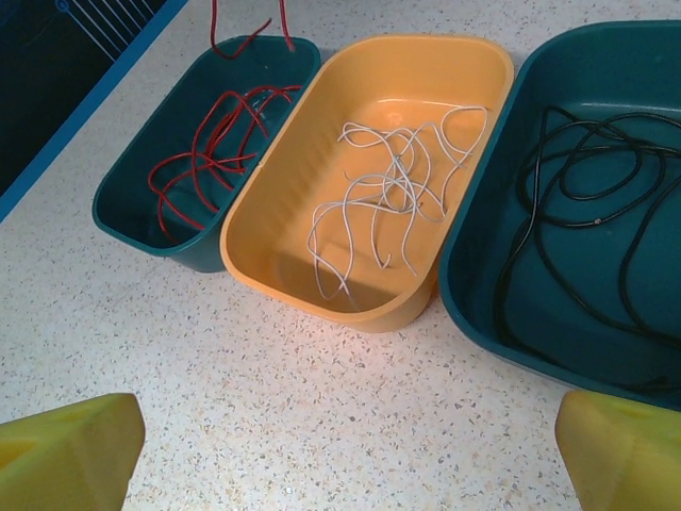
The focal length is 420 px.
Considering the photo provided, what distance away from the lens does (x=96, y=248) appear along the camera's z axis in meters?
0.46

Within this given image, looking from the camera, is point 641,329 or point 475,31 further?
point 475,31

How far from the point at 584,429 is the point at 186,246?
0.29 metres

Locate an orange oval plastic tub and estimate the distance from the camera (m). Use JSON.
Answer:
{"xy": [255, 265], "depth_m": 0.334}

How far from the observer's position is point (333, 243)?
0.35m

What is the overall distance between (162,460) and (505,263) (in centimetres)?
29.3

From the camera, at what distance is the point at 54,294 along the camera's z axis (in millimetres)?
444

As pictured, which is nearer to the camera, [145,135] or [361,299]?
[361,299]

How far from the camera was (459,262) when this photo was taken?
0.834 feet

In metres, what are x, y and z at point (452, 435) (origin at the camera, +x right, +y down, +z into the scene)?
(0.069, 0.109, 0.257)

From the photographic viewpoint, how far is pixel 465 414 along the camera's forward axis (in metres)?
0.26

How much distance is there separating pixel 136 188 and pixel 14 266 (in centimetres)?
21.2

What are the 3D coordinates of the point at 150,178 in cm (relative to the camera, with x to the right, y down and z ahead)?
(-19.6, -8.3, 42.4)

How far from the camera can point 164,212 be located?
43.6 centimetres

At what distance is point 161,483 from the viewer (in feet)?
1.00

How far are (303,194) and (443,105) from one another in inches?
5.82

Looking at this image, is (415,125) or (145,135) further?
(145,135)

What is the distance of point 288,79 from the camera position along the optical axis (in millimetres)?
441

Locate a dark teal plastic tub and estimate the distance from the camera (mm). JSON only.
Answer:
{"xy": [138, 230], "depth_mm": 414}
